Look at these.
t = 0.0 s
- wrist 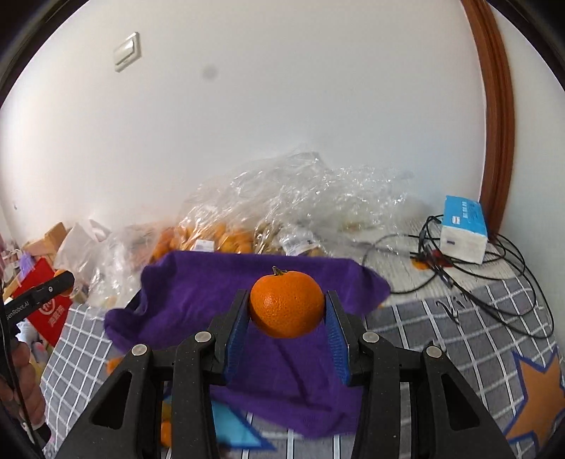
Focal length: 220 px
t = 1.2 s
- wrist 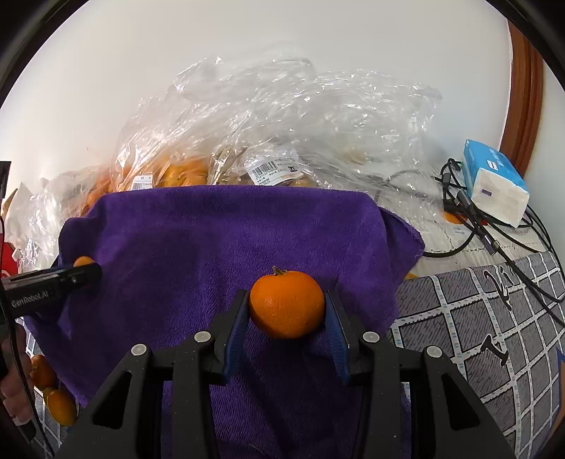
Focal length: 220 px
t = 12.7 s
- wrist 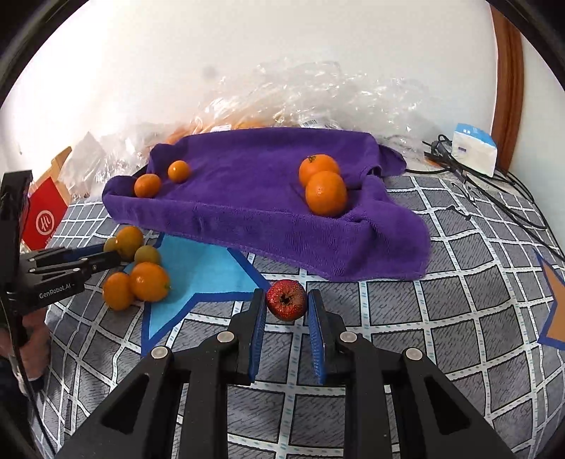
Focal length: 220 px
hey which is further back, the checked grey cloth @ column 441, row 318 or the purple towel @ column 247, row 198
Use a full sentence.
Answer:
Between the checked grey cloth @ column 441, row 318 and the purple towel @ column 247, row 198, the more distant from the lens is the purple towel.
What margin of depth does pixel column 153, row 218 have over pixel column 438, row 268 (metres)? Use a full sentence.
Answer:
The range offset of pixel column 153, row 218 beyond pixel column 438, row 268 is 0.056 meters.
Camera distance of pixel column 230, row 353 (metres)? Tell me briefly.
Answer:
Pixel column 230, row 353 sits 0.072 meters from the camera.
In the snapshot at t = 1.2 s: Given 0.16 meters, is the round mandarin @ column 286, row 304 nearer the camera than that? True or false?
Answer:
True
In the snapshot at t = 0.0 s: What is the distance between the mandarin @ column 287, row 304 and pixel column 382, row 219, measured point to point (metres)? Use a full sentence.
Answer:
The mandarin @ column 287, row 304 and pixel column 382, row 219 sit about 0.307 meters from each other.
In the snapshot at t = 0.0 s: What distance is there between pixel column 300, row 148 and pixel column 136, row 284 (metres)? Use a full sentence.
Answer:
The vector from pixel column 300, row 148 to pixel column 136, row 284 has a length of 0.393 meters.
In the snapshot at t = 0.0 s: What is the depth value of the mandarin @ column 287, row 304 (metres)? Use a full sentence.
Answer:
The mandarin @ column 287, row 304 has a depth from the camera of 0.097 meters.
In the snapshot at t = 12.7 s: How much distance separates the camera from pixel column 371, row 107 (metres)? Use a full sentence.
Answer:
In camera coordinates, pixel column 371, row 107 has a depth of 0.313 meters.
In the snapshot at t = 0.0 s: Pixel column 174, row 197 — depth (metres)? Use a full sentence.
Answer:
In camera coordinates, pixel column 174, row 197 has a depth of 0.464 meters.
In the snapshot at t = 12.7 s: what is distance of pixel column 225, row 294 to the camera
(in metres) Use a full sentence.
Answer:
By my estimate, pixel column 225, row 294 is 0.150 meters from the camera.
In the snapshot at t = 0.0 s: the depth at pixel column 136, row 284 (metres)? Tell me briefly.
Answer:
Pixel column 136, row 284 sits 0.318 meters from the camera.
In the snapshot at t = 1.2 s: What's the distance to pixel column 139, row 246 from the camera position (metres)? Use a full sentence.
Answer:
Looking through the camera, pixel column 139, row 246 is about 0.187 meters away.
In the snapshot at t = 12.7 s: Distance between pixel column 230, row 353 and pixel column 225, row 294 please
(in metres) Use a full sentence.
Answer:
The estimated distance from pixel column 225, row 294 to pixel column 230, row 353 is 0.082 meters.
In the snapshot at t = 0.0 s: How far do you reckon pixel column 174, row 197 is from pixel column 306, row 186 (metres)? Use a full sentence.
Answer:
The actual distance between pixel column 174, row 197 and pixel column 306, row 186 is close to 0.316 meters.
